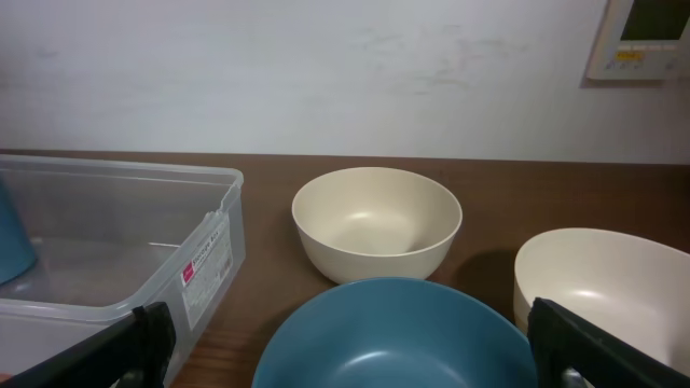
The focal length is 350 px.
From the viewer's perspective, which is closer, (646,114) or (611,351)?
(611,351)

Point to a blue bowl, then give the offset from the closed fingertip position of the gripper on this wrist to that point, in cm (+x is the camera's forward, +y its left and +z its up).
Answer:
(399, 334), offset (16.8, -4.4, -7.2)

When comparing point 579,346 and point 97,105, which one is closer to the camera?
point 579,346

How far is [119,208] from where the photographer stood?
38.0 cm

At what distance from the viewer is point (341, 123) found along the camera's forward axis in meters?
0.611

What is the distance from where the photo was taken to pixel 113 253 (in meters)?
0.387

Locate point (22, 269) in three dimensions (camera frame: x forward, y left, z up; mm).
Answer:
(362, 334, -81)

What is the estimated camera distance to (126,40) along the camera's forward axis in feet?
1.852

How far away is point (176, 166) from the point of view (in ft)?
1.148

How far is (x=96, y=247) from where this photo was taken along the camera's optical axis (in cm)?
39.7

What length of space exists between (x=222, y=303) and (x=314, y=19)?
429 mm

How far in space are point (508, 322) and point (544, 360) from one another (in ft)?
0.503

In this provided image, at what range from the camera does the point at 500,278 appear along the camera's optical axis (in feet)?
1.171

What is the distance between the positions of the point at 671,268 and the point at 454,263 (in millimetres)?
176

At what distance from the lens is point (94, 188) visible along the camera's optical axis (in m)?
0.370

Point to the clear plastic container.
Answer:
[119, 248]

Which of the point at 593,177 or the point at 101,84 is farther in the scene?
the point at 101,84

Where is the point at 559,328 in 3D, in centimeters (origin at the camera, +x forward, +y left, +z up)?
(8.1, -5.1, -3.2)

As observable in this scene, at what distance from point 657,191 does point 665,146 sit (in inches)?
5.24
